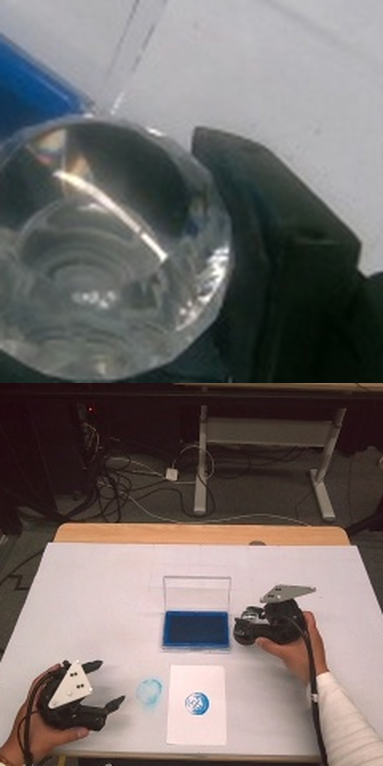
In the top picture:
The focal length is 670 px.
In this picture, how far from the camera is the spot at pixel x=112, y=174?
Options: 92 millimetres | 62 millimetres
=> 92 millimetres
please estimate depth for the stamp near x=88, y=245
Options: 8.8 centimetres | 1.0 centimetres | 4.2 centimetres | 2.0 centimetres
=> 8.8 centimetres
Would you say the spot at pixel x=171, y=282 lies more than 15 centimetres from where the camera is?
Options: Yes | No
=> No
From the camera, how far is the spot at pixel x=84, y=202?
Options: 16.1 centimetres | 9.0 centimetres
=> 9.0 centimetres
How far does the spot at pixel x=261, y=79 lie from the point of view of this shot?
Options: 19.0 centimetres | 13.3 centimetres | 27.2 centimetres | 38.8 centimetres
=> 19.0 centimetres
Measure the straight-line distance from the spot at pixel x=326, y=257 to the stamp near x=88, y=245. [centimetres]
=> 2.9 centimetres
